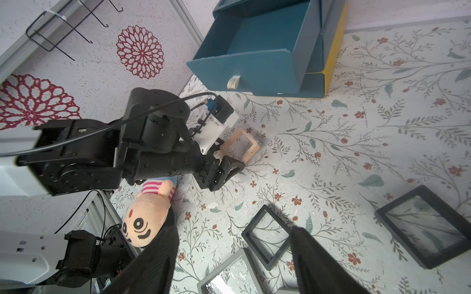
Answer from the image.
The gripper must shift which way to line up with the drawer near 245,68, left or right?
The drawer near 245,68? right.

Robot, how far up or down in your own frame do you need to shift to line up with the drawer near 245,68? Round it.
The drawer near 245,68 is 3 in up.

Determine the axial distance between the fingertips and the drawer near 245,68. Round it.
7 in or so.

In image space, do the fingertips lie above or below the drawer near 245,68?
The fingertips appear below the drawer near 245,68 in the photo.

